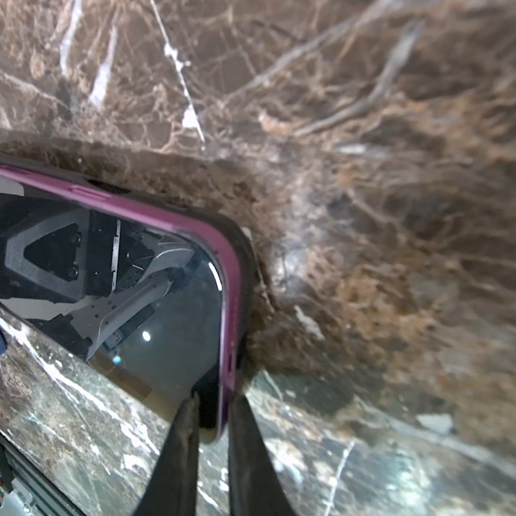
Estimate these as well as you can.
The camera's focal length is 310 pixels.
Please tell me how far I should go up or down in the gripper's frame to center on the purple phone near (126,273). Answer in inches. up: 1.4 inches
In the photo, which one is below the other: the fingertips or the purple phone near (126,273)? the fingertips
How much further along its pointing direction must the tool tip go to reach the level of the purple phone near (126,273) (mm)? 20 millimetres
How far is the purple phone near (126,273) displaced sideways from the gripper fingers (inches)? left: 1.0 inches
